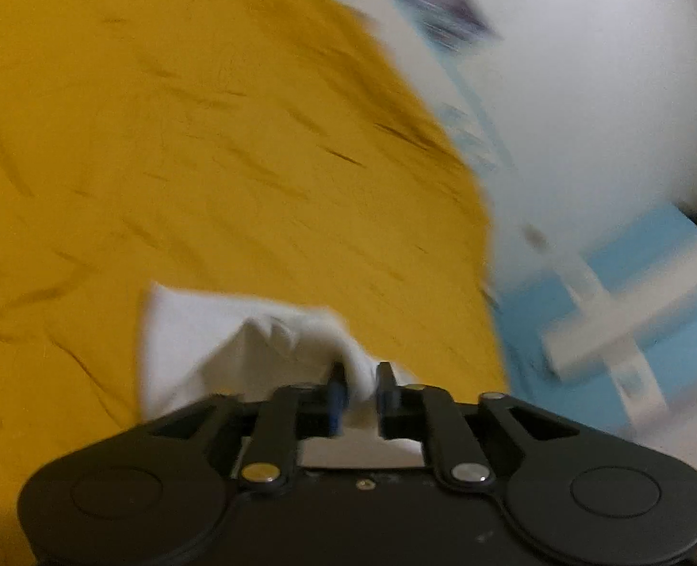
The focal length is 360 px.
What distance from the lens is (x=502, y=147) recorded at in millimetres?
1630

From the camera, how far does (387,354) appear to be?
18.49 inches

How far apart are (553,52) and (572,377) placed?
170.7 centimetres

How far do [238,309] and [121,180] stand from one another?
14.9cm

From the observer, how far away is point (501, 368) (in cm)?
102.9

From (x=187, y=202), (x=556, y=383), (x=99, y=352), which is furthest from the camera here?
(x=556, y=383)

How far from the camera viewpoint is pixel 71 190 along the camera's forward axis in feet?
0.625

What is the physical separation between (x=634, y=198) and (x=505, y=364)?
1.406 m

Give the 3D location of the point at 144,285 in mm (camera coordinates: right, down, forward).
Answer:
(-145, 2, 224)

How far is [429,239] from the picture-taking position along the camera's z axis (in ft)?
3.310

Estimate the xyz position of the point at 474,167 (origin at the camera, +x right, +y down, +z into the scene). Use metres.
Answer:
(0.644, -0.602, 1.696)

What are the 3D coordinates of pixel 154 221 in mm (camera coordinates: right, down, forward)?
(-158, -50, 255)

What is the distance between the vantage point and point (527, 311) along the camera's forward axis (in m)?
2.095

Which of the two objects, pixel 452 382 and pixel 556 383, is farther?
pixel 556 383

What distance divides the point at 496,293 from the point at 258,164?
213.7 cm

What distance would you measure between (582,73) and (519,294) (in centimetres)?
147.6

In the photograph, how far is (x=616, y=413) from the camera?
130.4 centimetres

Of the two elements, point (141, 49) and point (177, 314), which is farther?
point (141, 49)

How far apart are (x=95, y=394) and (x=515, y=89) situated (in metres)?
1.895

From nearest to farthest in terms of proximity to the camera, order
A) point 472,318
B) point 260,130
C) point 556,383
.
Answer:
1. point 260,130
2. point 472,318
3. point 556,383

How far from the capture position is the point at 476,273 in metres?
1.417

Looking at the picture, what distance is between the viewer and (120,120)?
0.833 feet

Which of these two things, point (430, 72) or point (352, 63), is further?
point (430, 72)
